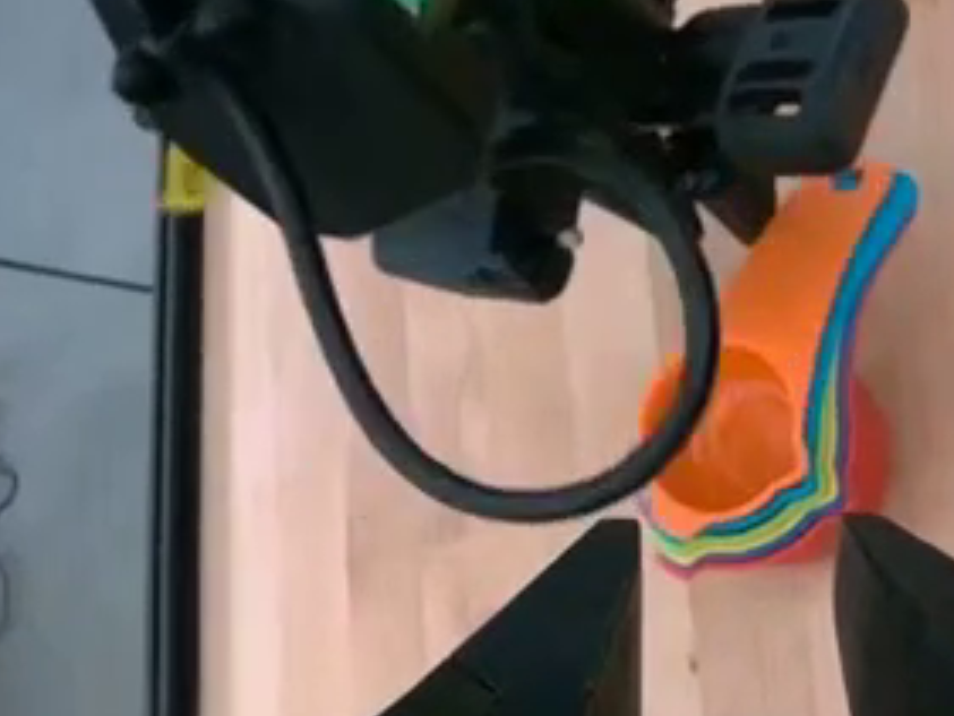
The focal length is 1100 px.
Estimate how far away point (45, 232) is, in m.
2.564
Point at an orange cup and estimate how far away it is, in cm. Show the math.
Location: (779, 466)
Edge pixels: (738, 564), (890, 171)
Span in the image = √((890 - 738)² + (564 - 171)²) = 421 px
Real span ≈ 13.5 cm
Distance from the camera = focal length · real span / span in the image = 1100 · 13.5 / 421 = 35.3 cm
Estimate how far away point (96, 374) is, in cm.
237.7
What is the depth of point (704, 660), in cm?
41.7
